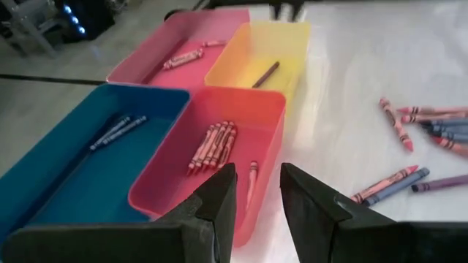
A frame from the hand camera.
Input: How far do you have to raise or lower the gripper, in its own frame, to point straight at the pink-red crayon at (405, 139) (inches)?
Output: down: 1.9
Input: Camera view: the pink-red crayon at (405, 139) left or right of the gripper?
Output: right
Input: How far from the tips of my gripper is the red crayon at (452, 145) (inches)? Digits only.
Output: 11.5
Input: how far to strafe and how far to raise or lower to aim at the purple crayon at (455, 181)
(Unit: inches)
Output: right: 8.7 / down: 3.0
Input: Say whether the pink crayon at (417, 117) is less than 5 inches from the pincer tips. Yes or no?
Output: no
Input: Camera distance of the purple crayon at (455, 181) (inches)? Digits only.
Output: 9.7
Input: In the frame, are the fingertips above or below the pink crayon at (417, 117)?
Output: below
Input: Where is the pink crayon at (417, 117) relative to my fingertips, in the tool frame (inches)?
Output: right: 8.9 / down: 1.1 / forward: 7.8
